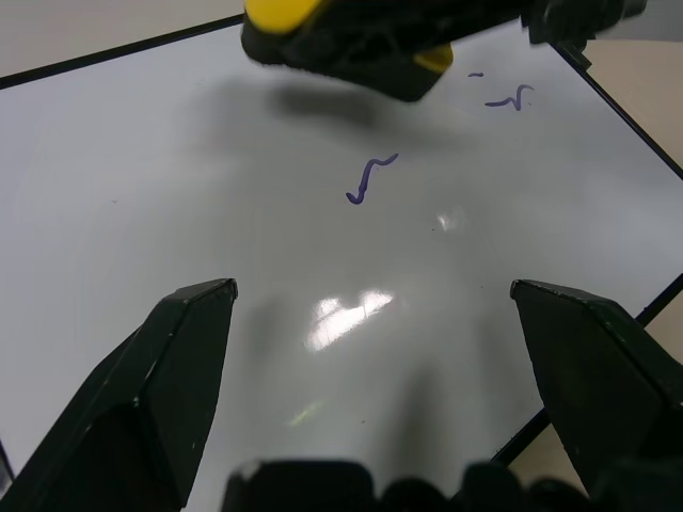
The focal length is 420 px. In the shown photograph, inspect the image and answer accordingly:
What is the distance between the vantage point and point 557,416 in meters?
0.084

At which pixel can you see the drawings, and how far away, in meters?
(363, 187), 0.171 meters

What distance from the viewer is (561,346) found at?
0.272 feet

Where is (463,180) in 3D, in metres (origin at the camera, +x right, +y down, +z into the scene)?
(0.053, -0.032, 0.181)

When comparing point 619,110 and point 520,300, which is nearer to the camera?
point 520,300

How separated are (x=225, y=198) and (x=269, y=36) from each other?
5.9 centimetres

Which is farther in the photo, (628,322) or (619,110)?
(619,110)

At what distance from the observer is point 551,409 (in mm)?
86

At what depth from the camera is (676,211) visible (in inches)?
7.68

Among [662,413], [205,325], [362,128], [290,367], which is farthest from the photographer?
[362,128]

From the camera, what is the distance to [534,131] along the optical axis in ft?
0.674

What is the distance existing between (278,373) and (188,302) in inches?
2.31

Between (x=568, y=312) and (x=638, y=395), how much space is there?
0.021 m

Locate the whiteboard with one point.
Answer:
(160, 214)

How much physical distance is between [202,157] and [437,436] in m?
0.131

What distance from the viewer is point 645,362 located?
6.4cm

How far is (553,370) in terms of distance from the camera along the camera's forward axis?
86 millimetres

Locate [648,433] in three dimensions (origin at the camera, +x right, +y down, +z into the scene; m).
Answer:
(0.046, 0.026, 0.062)

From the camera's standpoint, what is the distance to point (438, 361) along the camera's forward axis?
138 millimetres
